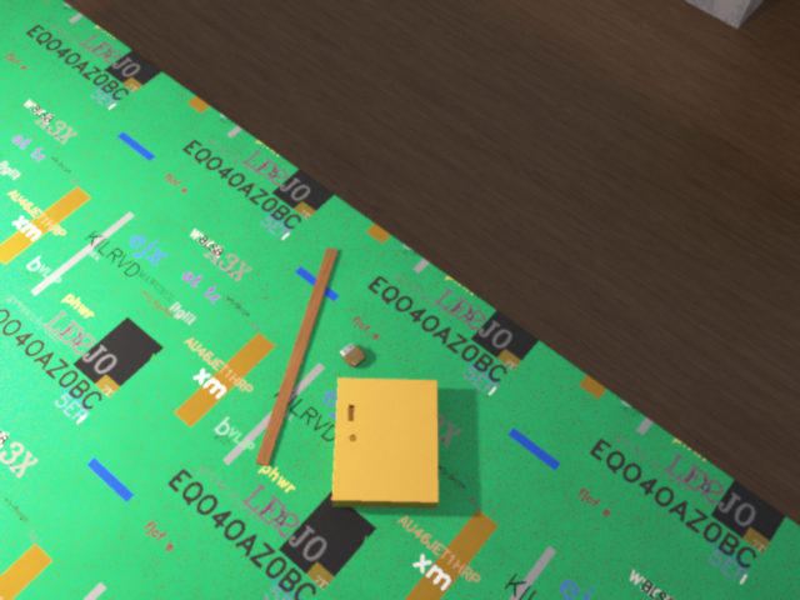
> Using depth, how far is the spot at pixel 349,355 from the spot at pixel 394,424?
approx. 4.2 in
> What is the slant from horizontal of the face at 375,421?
approx. 0 deg
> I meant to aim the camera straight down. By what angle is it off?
approx. 30 deg
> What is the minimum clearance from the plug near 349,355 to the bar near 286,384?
approx. 1.6 in
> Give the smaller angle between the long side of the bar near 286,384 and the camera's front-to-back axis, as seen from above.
approx. 10 deg
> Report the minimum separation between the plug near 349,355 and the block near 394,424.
approx. 0.9 in
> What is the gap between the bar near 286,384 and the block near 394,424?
approx. 2.0 in
